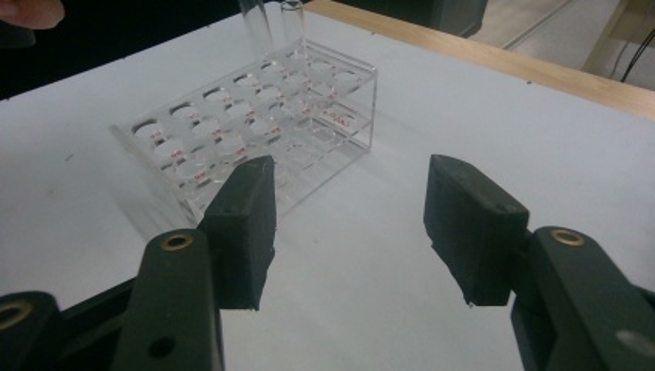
**Question:** Distance of the spot at [578, 266] relative to the spot at [260, 248]? Answer in inches.
**Answer:** roughly 2.7 in

**Question:** Tell me how far it is between the spot at [507, 53] and the spot at [335, 155]. Answer in inches.
**Answer:** roughly 12.1 in

**Question:** camera to the spot at [578, 266] distance pls
Answer in inches.
**Answer:** roughly 2.5 in

**Question:** What depth does the camera see the spot at [260, 248] at? Answer in inches.
**Answer:** roughly 3.4 in

**Question:** Estimate the distance from the camera to the spot at [507, 53]. Answer in inches.
**Answer:** roughly 16.8 in

**Question:** Between the spot at [419, 305] and the spot at [309, 275], how far is it? Answer in inches.
**Answer:** roughly 2.6 in

**Question:** Need depth of the spot at [309, 275] from the camera. Answer in inches.
**Answer:** roughly 8.0 in

**Question:** camera to the spot at [399, 262] distance pls
Answer in inches.
**Answer:** roughly 8.2 in

